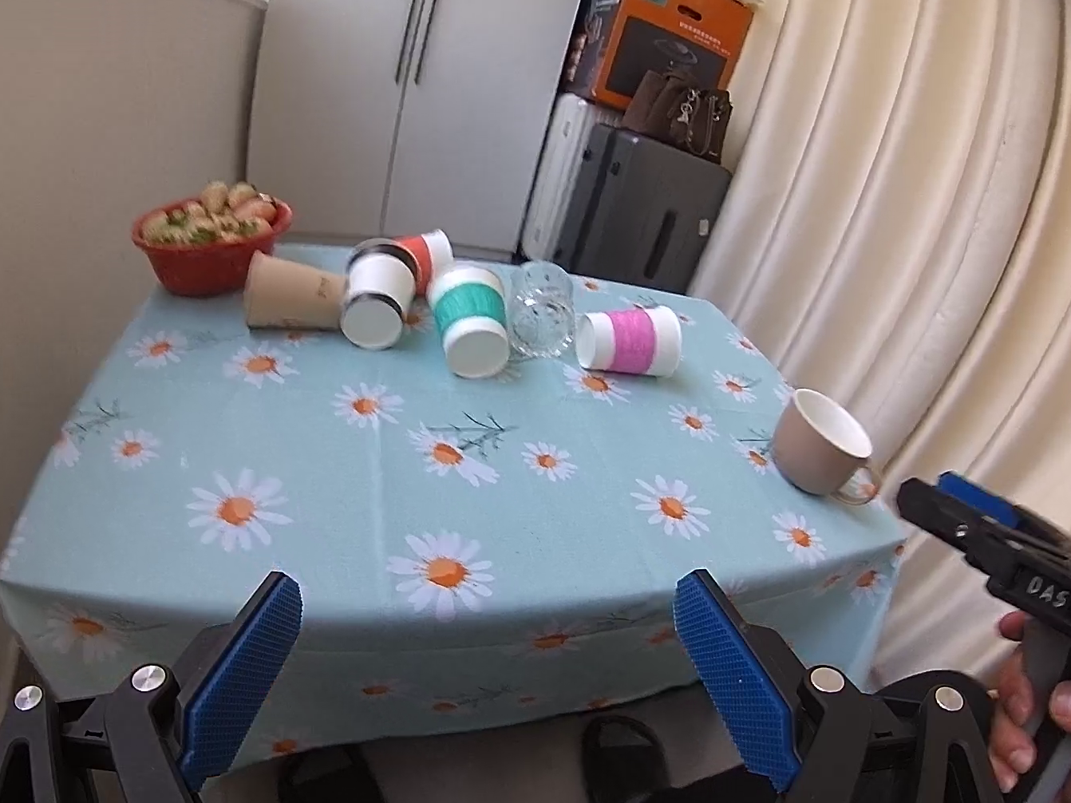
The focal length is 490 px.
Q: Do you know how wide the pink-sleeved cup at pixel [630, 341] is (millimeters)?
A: Probably around 66 millimeters.
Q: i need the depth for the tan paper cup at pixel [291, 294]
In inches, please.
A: 15.5 inches.
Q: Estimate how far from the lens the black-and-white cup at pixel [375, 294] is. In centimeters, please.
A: Its depth is about 40.0 centimeters.
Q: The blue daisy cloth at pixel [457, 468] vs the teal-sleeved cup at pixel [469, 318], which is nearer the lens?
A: I'd say the blue daisy cloth.
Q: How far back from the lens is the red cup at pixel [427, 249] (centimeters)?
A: Maybe 48.3 centimeters.
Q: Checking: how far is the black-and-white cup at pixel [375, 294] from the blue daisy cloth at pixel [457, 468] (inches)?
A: Around 6.8 inches.
